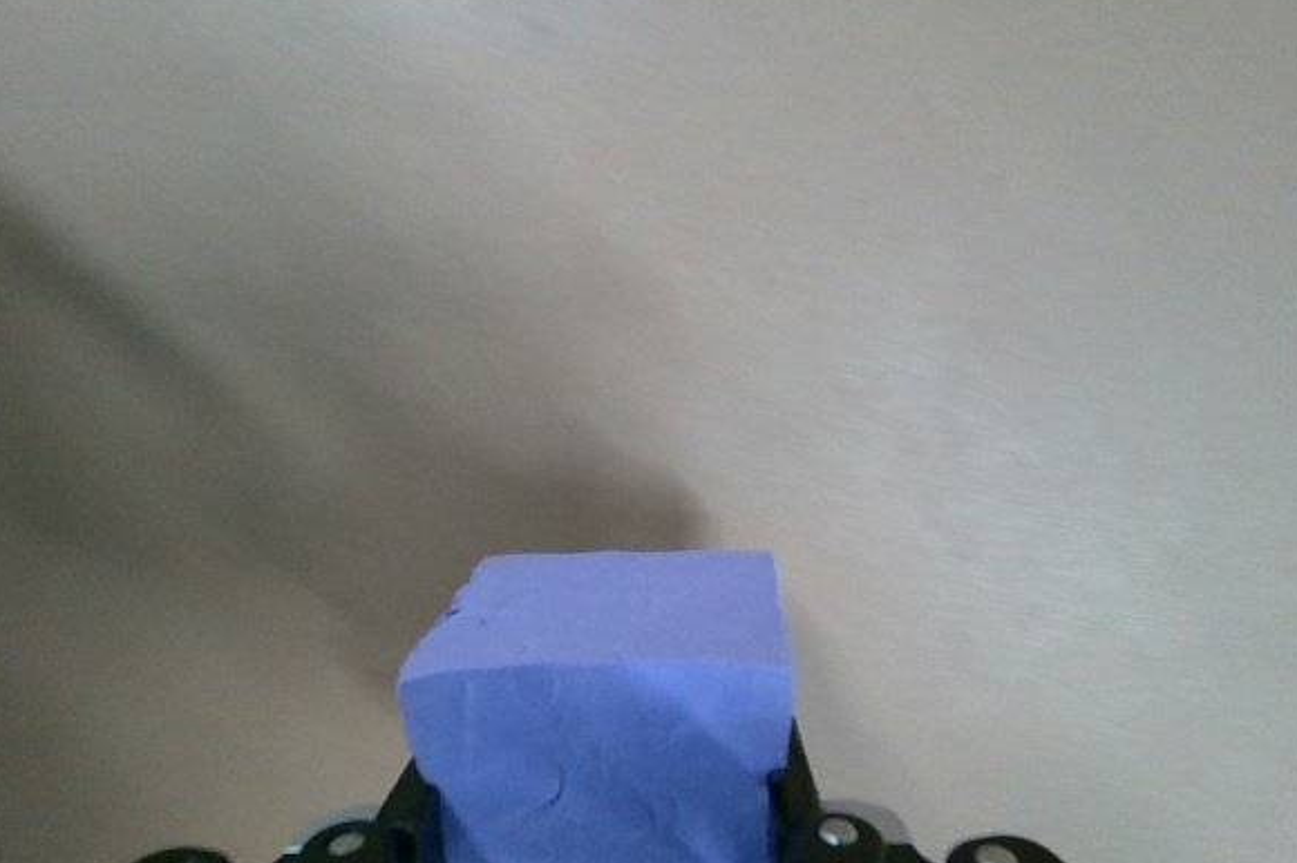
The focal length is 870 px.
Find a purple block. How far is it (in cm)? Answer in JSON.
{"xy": [593, 700], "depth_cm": 12.4}
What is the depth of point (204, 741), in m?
0.219
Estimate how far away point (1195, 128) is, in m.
0.202
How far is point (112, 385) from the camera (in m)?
0.209
